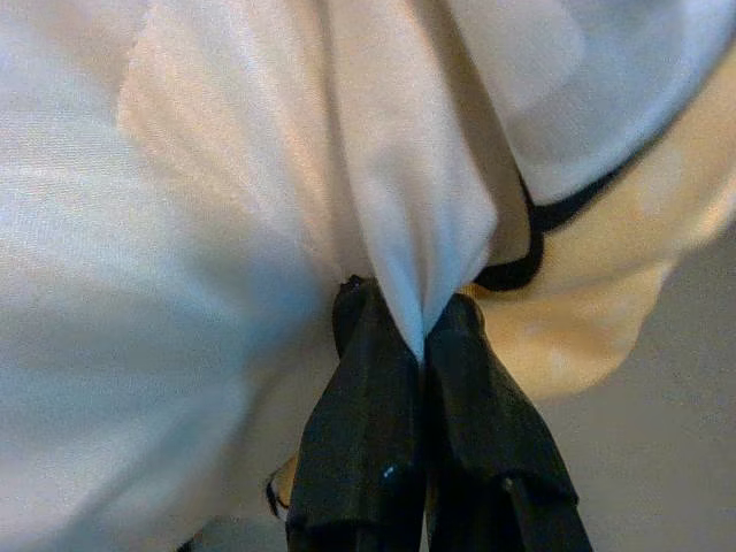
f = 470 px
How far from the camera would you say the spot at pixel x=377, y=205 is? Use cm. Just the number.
7.4
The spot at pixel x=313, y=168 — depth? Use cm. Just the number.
8.2
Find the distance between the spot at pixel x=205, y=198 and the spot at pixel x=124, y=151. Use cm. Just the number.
1.5
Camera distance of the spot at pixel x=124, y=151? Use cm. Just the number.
7.9
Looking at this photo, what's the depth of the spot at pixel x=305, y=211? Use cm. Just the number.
8.6
